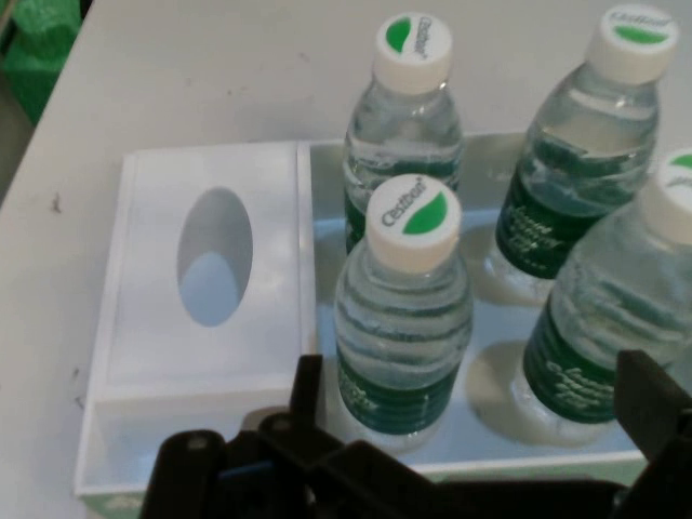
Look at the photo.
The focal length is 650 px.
The camera sees the spot at x=119, y=491 at a depth of 28 centimetres.
Seen from the camera, the spot at x=117, y=494 lies at a depth of 28 centimetres.
As for the spot at x=157, y=433 and the spot at x=508, y=304, the farther away is the spot at x=508, y=304.
The depth of the box @ x=217, y=261 is 43 centimetres.
The spot at x=285, y=283 appears at a camera distance of 33 centimetres.
The camera sees the spot at x=439, y=336 at a depth of 26 centimetres.
The spot at x=563, y=342 sits 29 centimetres from the camera.
Between the box @ x=217, y=261 and the spot at x=119, y=491, the distance is 18 centimetres.
